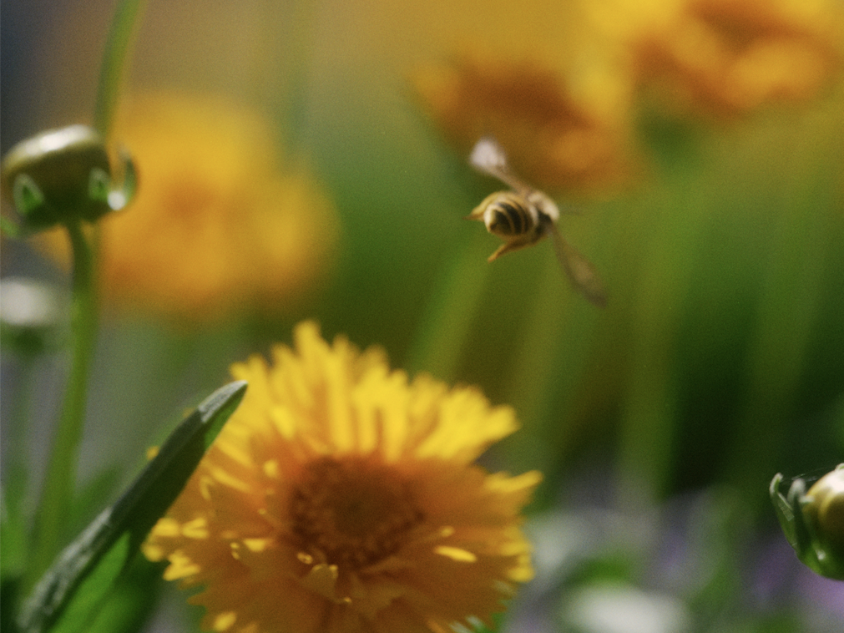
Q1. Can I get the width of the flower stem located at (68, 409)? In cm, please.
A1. About 0.4 centimeters.

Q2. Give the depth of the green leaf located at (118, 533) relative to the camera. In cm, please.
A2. About 27.9 centimeters.

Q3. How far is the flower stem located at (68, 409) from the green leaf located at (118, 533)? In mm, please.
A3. About 34 millimeters.

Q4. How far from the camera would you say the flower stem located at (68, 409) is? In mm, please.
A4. About 307 millimeters.

